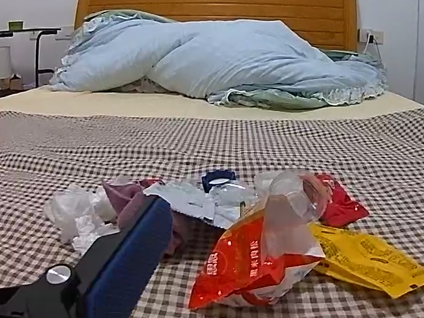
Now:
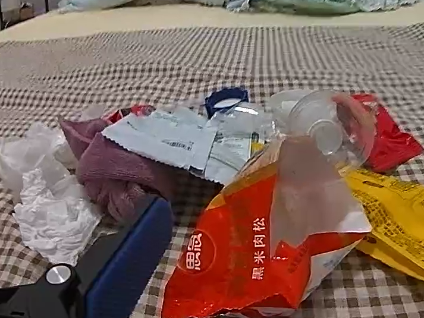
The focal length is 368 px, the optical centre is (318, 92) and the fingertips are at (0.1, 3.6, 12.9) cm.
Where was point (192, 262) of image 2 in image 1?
[211, 270]
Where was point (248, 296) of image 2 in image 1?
[248, 284]
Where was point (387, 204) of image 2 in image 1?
[337, 244]
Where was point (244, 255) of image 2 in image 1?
[244, 263]
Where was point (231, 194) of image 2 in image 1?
[235, 229]
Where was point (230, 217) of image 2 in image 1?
[235, 243]
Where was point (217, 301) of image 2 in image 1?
[227, 292]
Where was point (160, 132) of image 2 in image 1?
[179, 196]
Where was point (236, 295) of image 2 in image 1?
[239, 286]
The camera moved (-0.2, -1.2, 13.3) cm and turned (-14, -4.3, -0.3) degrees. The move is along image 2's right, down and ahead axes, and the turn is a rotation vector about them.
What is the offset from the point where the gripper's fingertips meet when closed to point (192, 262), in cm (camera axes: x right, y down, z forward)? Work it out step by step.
Same point in image 1: (211, 270)
Lens distortion: too large to triangulate
Estimated depth ≈ 16.7 cm
Right of the camera ≈ -6.5 cm
Down from the camera ≈ 8.8 cm
From the fingertips = (right, down, depth) − fingertips = (-6.5, 8.8, 16.7) − (0.1, 3.6, 12.9) = (-6.6, 5.2, 3.8) cm
Between the fingers? no
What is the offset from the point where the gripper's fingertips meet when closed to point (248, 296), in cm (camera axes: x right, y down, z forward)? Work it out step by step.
Same point in image 1: (248, 284)
Lens distortion: large, but it has little effect on this depth
With the camera's turn undone = (248, 284) rotated by (14, 4.3, 0.3) degrees = (281, 179)
Shift in y = 179 − 296 = -117 px
Pixels from centre = 179 − 92 = 87 px
Depth = (focal length × move down − pixels from centre × move ahead) ÷ shift = (368 × (-1.2) − 87 × 13.3) ÷ (-117) = (-441.6 − 1157.1) ÷ (-117) = -1598.7 ÷ (-117) = 13.7 cm
Right of the camera ≈ -3.0 cm
Down from the camera ≈ 8.7 cm
From the fingertips = (right, down, depth) − fingertips = (-3.0, 8.7, 13.7) − (0.1, 3.6, 12.9) = (-3.1, 5.1, 0.8) cm
Between the fingers? no
